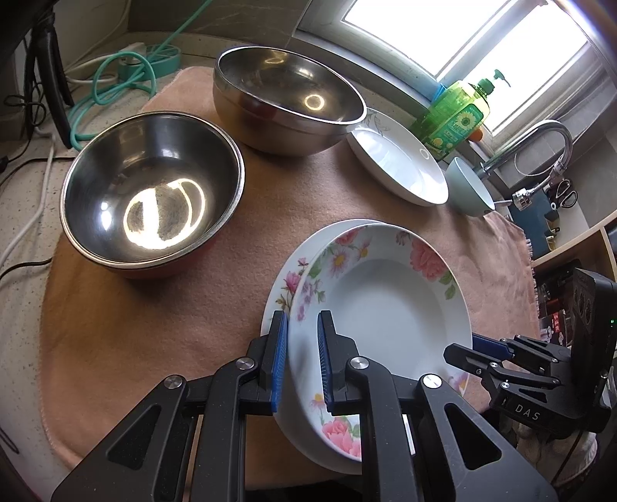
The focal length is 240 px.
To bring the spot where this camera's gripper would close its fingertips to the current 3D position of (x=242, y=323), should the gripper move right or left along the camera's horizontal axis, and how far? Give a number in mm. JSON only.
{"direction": "left", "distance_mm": 40}

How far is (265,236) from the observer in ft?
0.584

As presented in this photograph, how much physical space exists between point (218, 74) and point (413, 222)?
257 millimetres

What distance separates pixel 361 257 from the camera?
0.172 metres

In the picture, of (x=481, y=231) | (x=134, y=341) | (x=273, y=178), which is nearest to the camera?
(x=134, y=341)

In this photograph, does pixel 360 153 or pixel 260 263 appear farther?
pixel 360 153

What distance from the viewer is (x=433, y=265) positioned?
192 millimetres

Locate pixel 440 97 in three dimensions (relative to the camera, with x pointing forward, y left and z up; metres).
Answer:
(0.346, -0.281, 0.327)

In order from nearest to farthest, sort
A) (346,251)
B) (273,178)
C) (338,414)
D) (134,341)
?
(338,414) → (134,341) → (346,251) → (273,178)

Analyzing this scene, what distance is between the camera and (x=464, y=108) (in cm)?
30.6

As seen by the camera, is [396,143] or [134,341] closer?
[134,341]

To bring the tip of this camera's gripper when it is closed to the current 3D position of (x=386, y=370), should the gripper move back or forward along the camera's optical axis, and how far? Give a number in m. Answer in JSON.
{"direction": "back", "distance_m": 0.057}

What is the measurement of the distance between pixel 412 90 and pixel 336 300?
585mm

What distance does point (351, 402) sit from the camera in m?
0.066

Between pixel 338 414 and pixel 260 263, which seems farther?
pixel 260 263

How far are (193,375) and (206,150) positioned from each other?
145mm

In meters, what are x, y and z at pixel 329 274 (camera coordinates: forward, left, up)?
(0.155, -0.017, -0.012)

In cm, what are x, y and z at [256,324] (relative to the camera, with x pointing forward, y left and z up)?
(15.1, 3.2, -4.5)

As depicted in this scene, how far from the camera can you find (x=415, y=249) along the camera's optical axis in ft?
0.618

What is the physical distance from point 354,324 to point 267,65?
0.262 meters

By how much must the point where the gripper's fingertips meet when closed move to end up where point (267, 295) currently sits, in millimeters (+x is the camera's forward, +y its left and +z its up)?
(31, 26, 7)

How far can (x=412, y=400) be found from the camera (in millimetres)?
63

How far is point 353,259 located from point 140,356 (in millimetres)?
159

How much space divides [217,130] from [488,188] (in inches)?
31.54

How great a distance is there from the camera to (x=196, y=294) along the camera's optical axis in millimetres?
142

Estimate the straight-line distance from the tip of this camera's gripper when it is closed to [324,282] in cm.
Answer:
3.1

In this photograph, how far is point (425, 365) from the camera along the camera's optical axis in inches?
6.87
